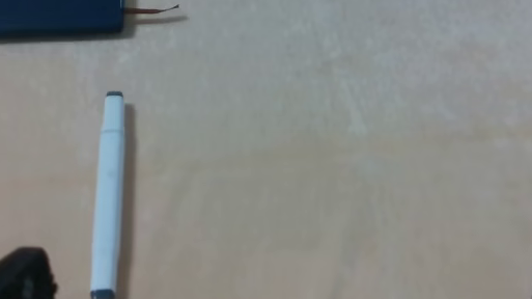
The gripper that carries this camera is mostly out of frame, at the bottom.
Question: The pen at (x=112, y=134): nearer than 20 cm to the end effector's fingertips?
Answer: No.

